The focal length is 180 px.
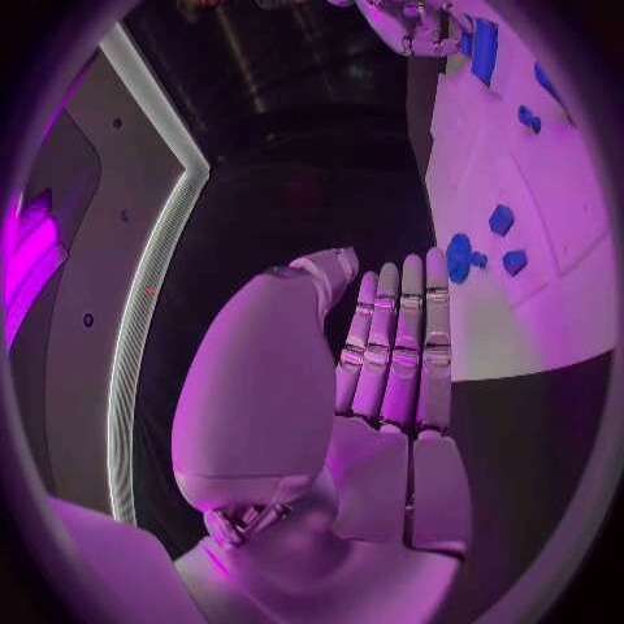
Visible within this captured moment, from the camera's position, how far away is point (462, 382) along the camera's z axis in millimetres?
190

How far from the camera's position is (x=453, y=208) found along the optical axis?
0.721 ft

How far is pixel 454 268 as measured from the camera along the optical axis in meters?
0.206

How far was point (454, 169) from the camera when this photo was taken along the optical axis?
7.68 inches

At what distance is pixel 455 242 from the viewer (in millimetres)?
202

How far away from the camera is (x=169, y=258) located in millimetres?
1136

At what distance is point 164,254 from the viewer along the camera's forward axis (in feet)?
3.576
